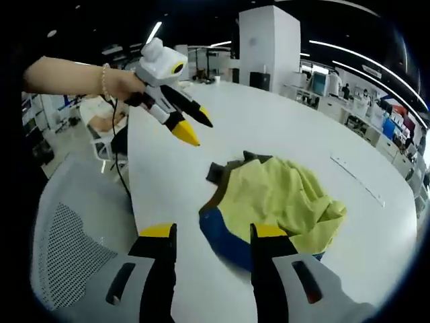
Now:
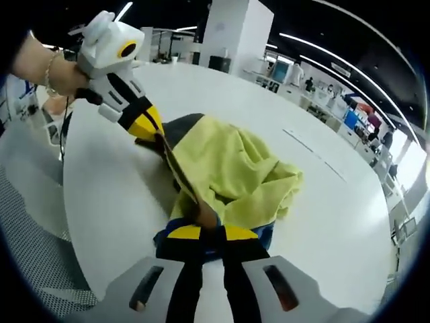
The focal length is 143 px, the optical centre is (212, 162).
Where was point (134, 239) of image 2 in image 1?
[215, 265]
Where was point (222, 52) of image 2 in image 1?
[260, 68]
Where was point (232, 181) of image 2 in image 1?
[294, 216]
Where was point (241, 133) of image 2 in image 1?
[300, 172]
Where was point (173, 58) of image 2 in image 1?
[216, 77]
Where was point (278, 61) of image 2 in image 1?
[315, 72]
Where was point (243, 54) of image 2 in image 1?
[280, 68]
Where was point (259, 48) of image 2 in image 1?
[294, 61]
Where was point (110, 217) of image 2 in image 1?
[192, 248]
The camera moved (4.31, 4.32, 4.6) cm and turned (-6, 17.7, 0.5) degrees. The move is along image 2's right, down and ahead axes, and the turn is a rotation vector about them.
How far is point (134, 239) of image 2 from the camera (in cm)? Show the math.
Same point in image 1: (215, 265)
Lens distortion: too large to triangulate
Depth by eye ≈ 13.0 cm
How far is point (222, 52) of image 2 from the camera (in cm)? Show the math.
Same point in image 1: (260, 68)
Lens distortion: too large to triangulate
Depth by eye ≈ 224.3 cm
